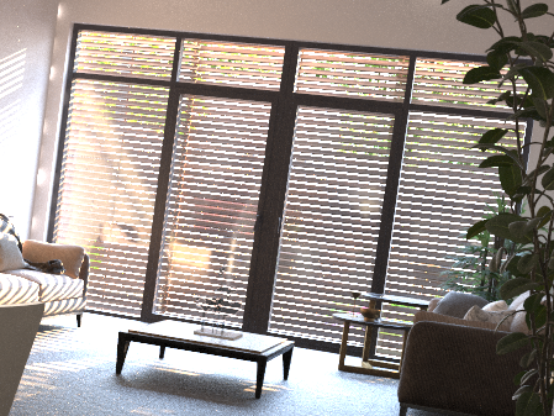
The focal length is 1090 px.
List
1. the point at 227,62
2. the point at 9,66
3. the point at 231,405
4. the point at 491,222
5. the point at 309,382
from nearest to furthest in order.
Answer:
the point at 491,222 → the point at 231,405 → the point at 309,382 → the point at 9,66 → the point at 227,62

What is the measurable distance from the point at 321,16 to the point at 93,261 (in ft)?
10.9

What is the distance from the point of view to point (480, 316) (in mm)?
7125

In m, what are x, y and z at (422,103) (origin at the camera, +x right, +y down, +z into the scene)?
(1.34, -0.97, 10.50)

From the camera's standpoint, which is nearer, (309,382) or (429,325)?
(429,325)

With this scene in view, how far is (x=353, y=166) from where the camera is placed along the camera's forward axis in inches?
417

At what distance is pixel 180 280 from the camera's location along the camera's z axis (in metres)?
10.9

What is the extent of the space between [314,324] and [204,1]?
331 cm

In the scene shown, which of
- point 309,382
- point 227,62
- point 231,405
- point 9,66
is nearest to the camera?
point 231,405

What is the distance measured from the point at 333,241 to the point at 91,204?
2495mm

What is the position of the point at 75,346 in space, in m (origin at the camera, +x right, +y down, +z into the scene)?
(-1.58, 1.09, 8.45)

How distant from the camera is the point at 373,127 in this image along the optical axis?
10.6 m

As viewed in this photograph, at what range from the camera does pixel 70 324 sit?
9.83 m

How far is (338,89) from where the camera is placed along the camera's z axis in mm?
10652

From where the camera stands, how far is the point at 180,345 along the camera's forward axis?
24.1ft

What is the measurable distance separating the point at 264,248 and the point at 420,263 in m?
1.47

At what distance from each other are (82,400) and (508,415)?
261 cm

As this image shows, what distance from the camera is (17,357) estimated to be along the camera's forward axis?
2688 mm

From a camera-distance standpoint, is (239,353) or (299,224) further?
(299,224)

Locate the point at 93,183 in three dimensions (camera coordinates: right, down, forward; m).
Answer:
(-1.88, -0.26, 11.07)

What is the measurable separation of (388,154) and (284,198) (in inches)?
41.5

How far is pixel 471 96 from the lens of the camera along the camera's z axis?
34.2ft

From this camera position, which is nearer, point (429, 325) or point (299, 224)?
point (429, 325)
